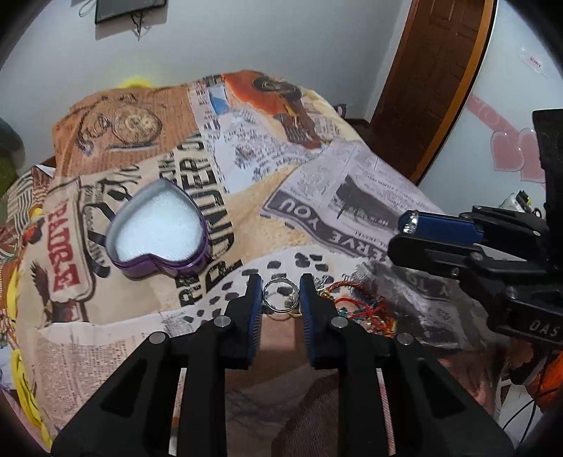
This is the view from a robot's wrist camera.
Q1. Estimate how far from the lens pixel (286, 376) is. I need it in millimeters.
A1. 106 millimeters

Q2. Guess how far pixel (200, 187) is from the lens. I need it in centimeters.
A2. 23.9 centimeters

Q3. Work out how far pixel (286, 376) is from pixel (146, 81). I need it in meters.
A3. 1.422 meters

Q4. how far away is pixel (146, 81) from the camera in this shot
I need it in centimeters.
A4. 84.6 centimeters

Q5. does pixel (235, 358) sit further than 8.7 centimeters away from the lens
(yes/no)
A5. no

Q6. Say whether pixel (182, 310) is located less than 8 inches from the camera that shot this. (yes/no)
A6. yes

